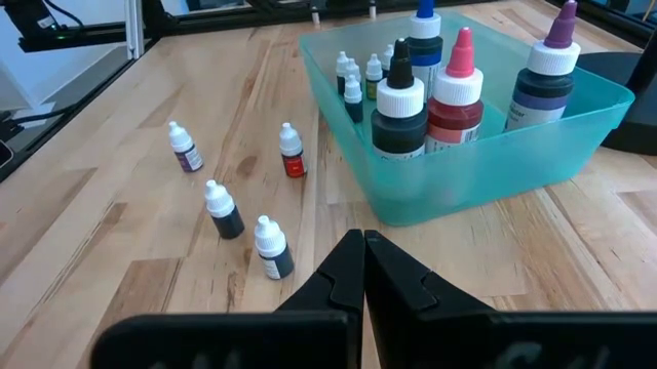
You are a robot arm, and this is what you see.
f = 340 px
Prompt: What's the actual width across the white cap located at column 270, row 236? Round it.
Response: 2cm

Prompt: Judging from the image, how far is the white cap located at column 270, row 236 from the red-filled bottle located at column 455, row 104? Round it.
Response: 13cm

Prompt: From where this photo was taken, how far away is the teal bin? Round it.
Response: 21cm

